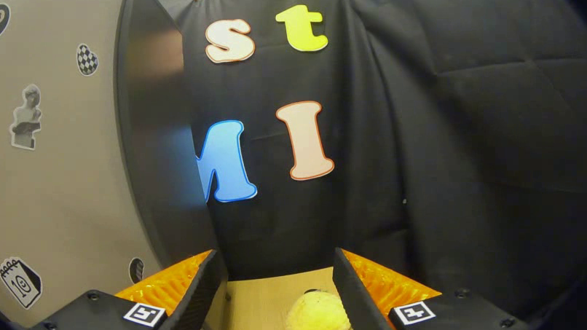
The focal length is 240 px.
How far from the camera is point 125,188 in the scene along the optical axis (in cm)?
24.6

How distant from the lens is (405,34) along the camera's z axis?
24.45 inches

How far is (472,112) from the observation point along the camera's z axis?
0.47 m

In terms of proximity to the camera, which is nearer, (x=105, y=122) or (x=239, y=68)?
(x=105, y=122)

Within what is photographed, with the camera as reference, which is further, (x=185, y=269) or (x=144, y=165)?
(x=144, y=165)

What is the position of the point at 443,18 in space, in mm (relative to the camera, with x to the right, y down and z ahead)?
(479, -501, 464)

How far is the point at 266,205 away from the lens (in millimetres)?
790

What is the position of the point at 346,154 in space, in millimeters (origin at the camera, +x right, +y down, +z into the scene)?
(196, -45, 843)

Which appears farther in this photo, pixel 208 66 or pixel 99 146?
pixel 208 66

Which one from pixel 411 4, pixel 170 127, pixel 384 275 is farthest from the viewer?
pixel 411 4

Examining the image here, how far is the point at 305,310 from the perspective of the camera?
44.6cm

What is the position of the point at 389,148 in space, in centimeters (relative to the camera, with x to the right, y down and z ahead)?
(34.3, -6.2, 77.1)

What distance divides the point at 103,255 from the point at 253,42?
91.8 centimetres

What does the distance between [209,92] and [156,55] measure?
41.7 centimetres

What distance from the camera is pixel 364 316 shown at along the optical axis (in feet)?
0.26

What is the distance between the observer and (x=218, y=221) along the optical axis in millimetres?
757

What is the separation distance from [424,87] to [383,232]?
58.6 cm

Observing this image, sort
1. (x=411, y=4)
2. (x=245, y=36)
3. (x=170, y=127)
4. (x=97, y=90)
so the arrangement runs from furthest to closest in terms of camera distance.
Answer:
(x=245, y=36) → (x=411, y=4) → (x=170, y=127) → (x=97, y=90)

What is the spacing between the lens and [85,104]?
17.4 cm

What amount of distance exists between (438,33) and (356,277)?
775mm

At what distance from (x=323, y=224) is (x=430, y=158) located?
0.45 meters

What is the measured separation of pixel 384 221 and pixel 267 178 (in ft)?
1.51

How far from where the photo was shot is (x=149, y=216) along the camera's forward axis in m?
0.27
